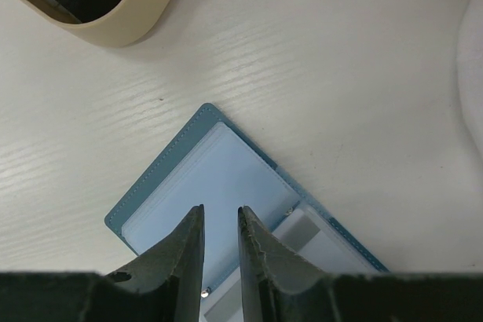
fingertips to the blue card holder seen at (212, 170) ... 6 cm
